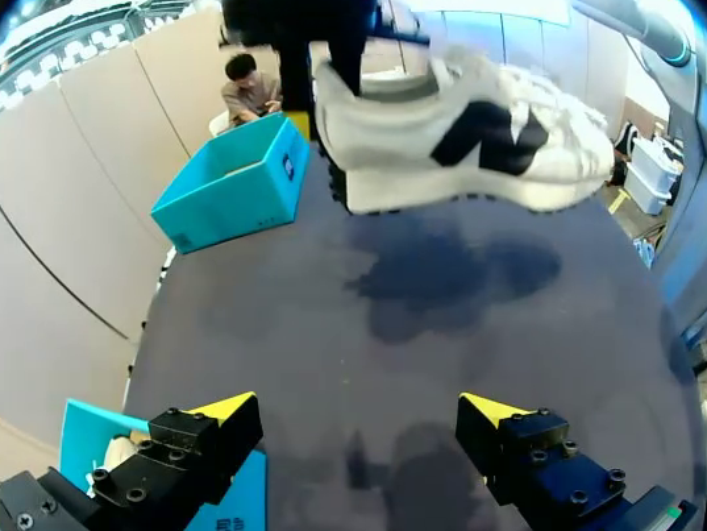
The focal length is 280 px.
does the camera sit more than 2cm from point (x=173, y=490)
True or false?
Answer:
true
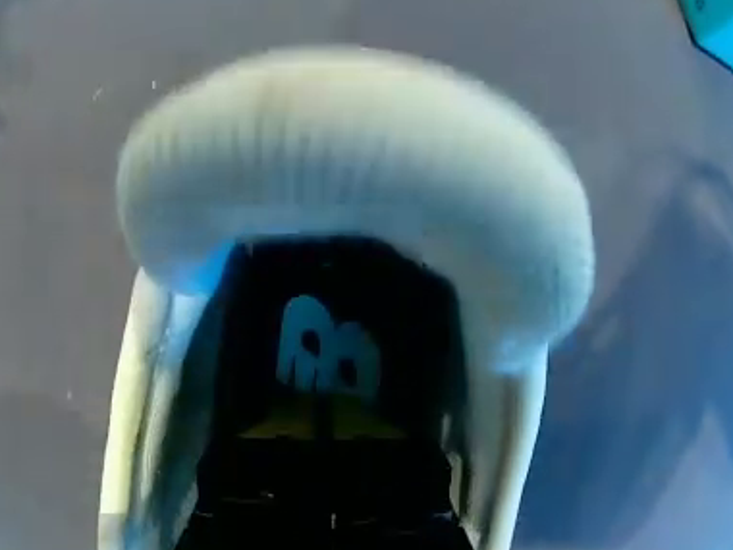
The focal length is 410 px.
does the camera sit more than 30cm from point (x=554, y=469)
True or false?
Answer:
false
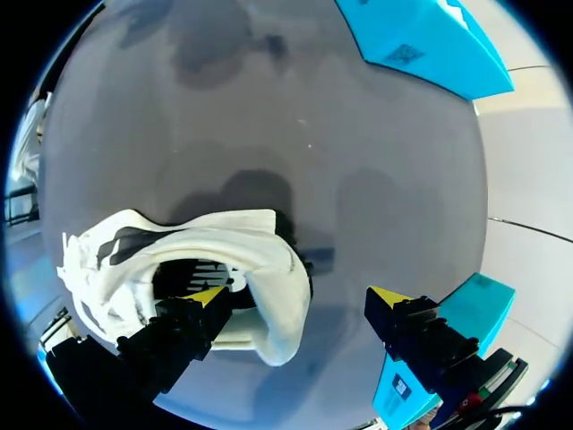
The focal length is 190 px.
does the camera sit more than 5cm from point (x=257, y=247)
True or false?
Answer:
true
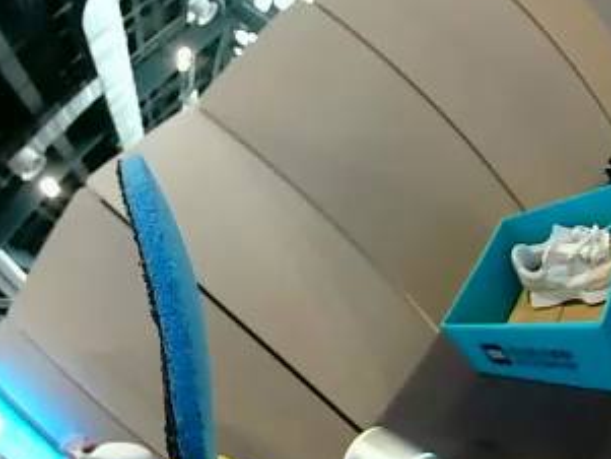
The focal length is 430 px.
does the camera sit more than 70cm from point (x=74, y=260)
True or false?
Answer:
true
